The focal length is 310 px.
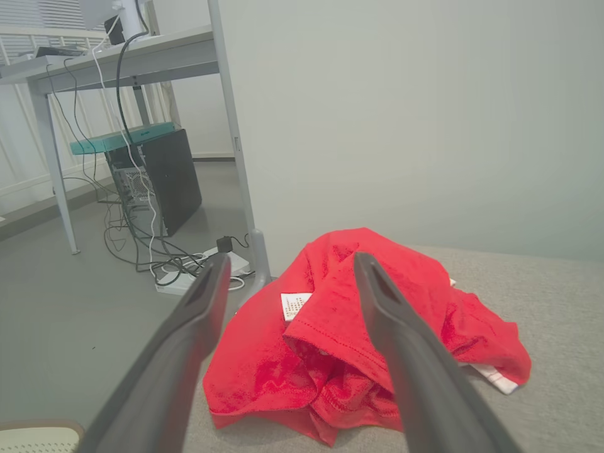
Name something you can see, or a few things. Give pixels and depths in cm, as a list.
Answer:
- desk (114, 60): 78.1 cm
- dark PC tower (170, 175): 136.7 cm

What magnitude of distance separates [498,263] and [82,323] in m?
1.092

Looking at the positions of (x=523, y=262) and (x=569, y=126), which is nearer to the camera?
(x=523, y=262)

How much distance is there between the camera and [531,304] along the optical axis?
1.054ft

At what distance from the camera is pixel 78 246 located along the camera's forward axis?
4.624 ft

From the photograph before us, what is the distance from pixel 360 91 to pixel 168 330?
65.2cm

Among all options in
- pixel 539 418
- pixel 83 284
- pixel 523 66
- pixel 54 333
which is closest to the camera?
pixel 539 418

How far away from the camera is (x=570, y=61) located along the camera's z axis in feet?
1.685

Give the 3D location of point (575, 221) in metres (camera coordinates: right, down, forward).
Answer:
(0.543, -0.010, 0.599)

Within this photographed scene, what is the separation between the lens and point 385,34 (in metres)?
0.584

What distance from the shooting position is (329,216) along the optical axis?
2.505 feet

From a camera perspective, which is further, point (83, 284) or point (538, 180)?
point (83, 284)

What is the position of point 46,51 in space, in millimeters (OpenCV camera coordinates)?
(-752, -516, 877)

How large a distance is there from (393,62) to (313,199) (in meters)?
0.329

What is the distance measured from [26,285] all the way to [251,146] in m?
1.108

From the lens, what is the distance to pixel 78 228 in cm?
160.5

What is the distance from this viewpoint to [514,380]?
231 mm

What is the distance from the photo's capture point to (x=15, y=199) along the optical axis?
1.568m
